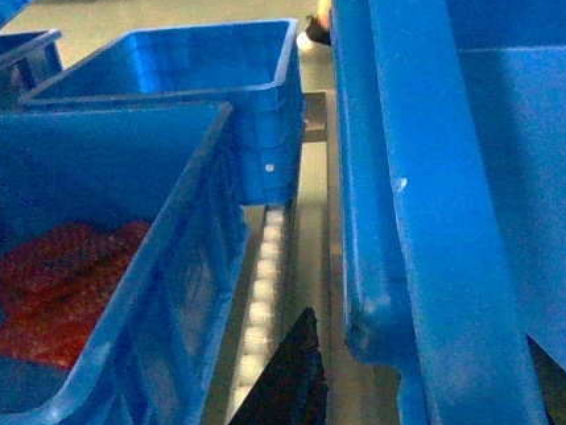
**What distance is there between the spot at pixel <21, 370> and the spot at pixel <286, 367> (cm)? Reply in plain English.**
It's about 48.2 cm.

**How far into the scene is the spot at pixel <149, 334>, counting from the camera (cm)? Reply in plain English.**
Close to 33.9 cm.

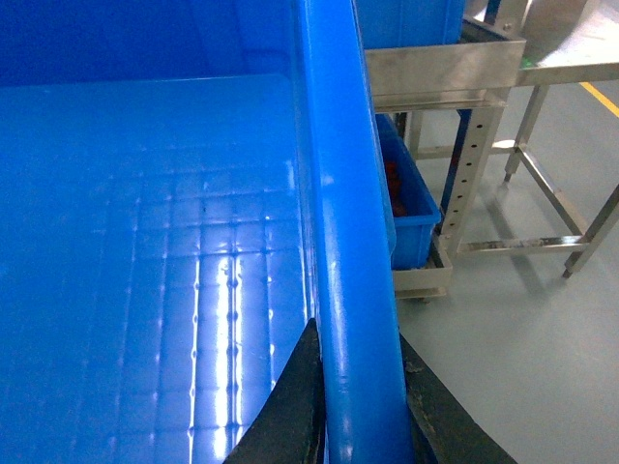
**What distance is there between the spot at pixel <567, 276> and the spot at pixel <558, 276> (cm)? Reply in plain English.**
It's about 3.0 cm.

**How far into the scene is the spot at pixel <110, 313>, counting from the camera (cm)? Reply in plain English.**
Close to 23.2 cm.

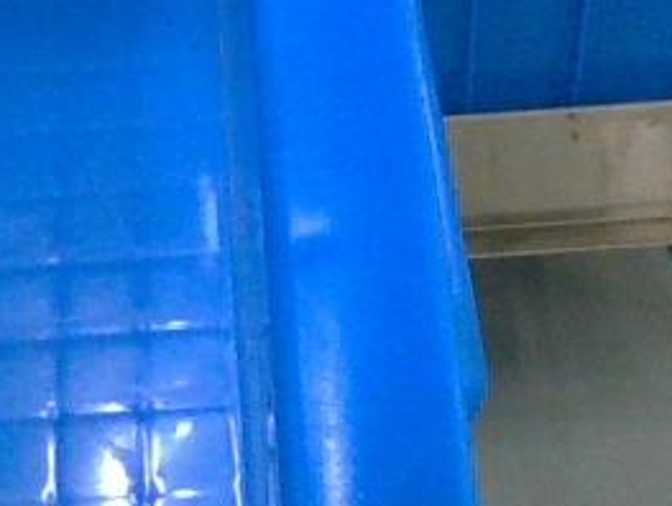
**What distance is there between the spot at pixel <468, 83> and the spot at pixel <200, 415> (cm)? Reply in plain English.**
It's about 46.7 cm.

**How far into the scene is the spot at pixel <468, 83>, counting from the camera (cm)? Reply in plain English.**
Close to 67.4 cm.

